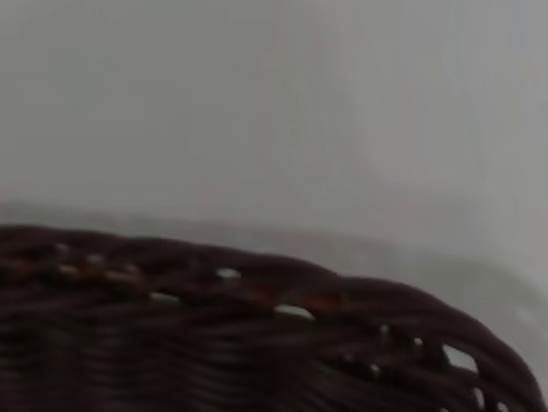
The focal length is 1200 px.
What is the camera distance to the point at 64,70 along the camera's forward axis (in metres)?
0.312

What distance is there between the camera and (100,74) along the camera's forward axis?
31.1 centimetres

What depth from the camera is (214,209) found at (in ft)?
0.993

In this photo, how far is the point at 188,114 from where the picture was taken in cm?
30.9

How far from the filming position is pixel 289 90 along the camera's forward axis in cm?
31.1

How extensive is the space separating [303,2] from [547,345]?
0.353ft

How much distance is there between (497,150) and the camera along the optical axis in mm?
308

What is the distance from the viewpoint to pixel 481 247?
0.990 feet

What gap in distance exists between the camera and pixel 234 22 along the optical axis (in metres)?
0.315

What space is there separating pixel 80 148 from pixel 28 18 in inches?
1.51

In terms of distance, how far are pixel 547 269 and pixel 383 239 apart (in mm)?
41

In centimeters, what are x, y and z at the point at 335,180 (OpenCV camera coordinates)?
(1.6, -0.7, 30.5)

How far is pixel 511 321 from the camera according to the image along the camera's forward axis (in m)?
0.298

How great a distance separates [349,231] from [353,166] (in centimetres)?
1.7

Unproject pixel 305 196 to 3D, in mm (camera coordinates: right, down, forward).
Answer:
(8, -3, 304)

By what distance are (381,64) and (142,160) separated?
6.7 centimetres

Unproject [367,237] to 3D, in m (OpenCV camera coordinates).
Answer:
(0.023, 0.008, 0.301)

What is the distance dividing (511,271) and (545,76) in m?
0.053
